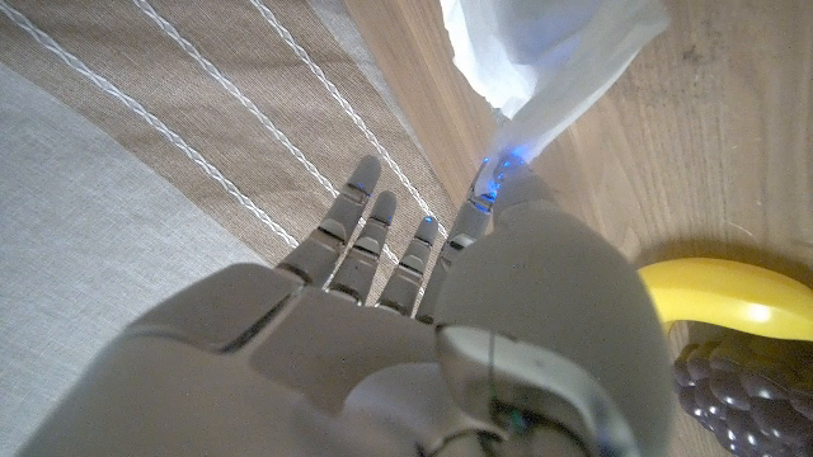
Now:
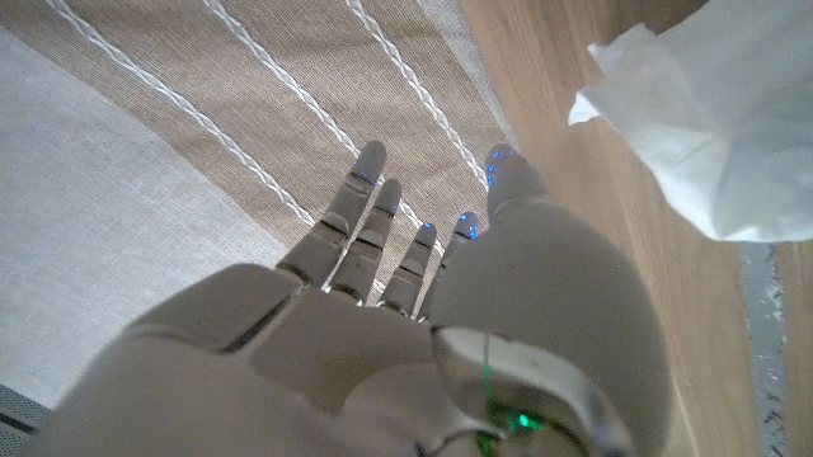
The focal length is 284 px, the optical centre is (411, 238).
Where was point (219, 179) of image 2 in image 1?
[165, 171]
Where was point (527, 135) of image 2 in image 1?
[424, 135]
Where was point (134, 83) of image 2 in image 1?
[86, 85]
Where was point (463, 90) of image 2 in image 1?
[374, 102]
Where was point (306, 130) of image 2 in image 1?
[248, 129]
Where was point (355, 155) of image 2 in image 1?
[291, 151]
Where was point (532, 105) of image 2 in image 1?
[421, 110]
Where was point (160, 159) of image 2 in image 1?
[106, 152]
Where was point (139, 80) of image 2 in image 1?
[91, 83]
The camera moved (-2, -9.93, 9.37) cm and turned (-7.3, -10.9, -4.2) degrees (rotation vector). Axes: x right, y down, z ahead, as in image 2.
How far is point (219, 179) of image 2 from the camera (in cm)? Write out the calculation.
Match in image 1: (165, 171)
Lens distortion: small
Corrected for the turn = (165, 171) rotated by (7.3, 10.9, 4.2) degrees = (246, 128)
Parallax in y = 128 - 179 = -51 px
Pixels from centre = 128 - 238 = -110 px
Depth = (focal length · move down - pixels from centre · move ahead) / parallax = (284 · (-9.93) - (-110) · 9.37) / (-51) = (-2820.12 - (-1030.7)) / (-51) = -1789.42 / (-51) = 35.1 cm
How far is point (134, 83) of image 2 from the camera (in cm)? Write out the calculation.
Match in image 1: (86, 85)
Lens distortion: small, but non-square pixels can throw off triangulation
Depth ≈ 31.6 cm
